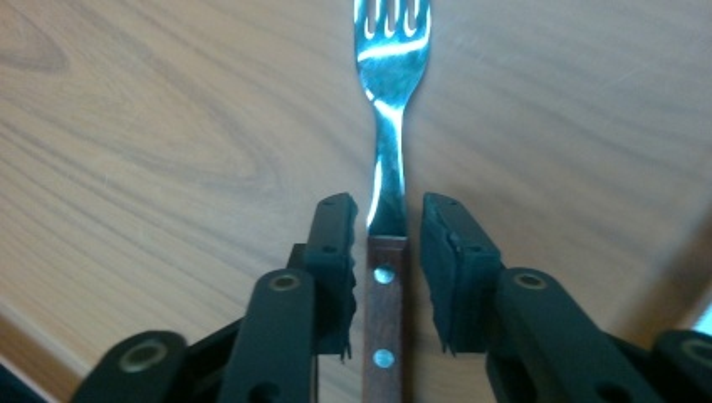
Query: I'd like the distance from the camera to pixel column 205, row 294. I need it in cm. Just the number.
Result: 13.9
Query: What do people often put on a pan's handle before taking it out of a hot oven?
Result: An oven mitt or pot holder
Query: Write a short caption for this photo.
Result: A robot gripper is poised around a fork lying on a wood-grain surface.
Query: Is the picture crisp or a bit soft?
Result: The picture is a bit soft, with fine details slightly blurred.
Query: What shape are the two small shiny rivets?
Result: They are round.
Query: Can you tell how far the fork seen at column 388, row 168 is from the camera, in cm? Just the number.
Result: 11.6
